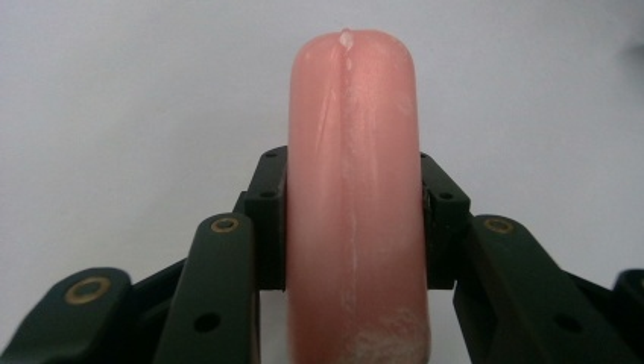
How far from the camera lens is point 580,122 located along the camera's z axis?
0.148 m

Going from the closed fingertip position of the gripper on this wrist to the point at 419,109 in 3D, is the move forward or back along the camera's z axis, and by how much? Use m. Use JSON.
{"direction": "forward", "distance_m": 0.033}

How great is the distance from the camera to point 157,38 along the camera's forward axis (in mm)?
138

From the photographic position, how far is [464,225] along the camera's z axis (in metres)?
0.076

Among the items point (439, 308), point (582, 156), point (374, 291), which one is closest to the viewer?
point (374, 291)

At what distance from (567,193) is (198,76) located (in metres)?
0.165

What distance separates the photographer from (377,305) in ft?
0.210

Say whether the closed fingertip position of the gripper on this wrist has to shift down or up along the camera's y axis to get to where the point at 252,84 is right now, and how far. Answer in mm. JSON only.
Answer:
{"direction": "up", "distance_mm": 36}

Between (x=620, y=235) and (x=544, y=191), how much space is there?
0.038 meters

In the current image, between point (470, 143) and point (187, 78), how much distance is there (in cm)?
12.2

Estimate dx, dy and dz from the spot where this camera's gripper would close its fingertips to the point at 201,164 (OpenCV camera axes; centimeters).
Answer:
(-5.2, -0.2, 2.2)

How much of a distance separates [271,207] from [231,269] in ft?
0.063

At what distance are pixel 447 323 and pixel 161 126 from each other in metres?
0.135

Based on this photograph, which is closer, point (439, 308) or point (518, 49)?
point (439, 308)

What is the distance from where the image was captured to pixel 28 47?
0.133 meters

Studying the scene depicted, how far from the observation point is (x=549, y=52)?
15.3 cm

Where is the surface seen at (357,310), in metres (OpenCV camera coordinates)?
(0.007, 0.025, 0.064)

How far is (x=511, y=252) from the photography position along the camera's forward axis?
6.5cm

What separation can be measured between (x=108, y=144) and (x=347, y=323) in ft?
0.383

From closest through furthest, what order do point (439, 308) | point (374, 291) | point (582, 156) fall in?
point (374, 291), point (439, 308), point (582, 156)

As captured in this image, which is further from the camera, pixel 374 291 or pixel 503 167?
pixel 503 167

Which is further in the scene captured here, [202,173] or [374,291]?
[202,173]

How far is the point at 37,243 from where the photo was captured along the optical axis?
0.389ft

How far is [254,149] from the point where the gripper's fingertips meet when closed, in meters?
0.041

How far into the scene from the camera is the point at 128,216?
4.86 inches

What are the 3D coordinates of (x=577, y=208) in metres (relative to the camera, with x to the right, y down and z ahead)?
(0.110, 0.011, 0.141)

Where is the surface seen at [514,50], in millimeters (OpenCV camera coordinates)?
(89, -61, 151)
